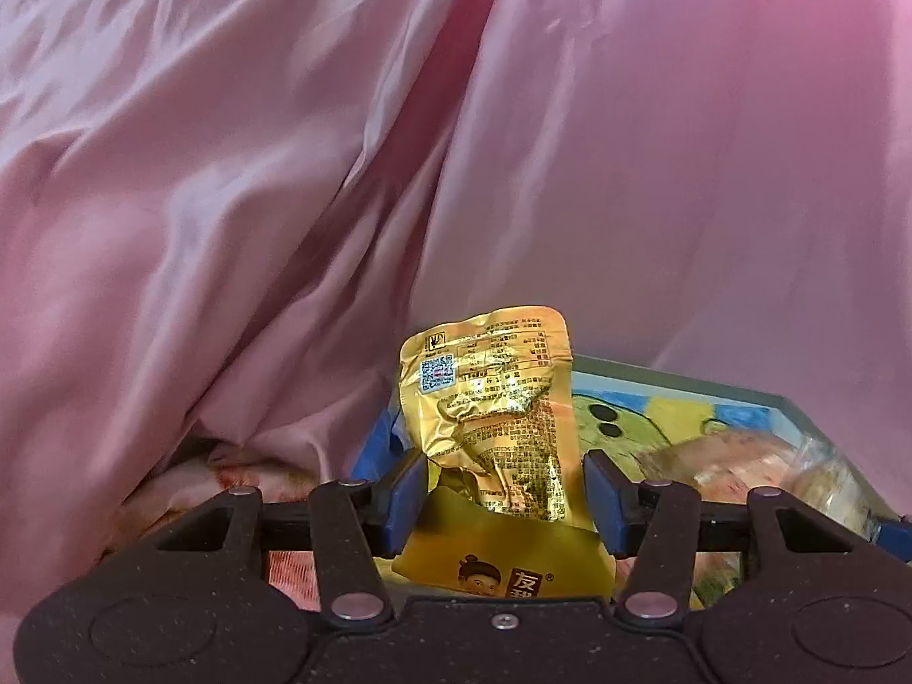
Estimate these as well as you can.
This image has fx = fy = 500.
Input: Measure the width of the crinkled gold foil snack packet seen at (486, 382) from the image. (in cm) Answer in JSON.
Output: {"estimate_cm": 5}
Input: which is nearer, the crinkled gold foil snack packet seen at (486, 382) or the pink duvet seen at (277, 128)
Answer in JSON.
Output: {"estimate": "crinkled gold foil snack packet"}
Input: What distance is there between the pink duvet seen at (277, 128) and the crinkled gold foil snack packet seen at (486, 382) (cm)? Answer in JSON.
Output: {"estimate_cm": 25}
